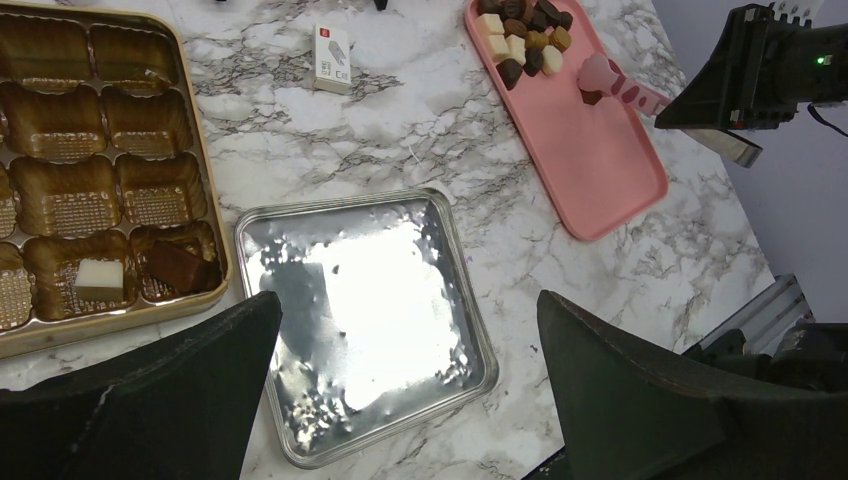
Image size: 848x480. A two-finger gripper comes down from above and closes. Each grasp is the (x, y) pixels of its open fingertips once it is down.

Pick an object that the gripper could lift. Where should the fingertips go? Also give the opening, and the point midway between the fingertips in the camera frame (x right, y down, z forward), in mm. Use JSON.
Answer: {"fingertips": [[298, 55], [356, 69]], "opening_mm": 52, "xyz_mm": [-88, -161, 379]}

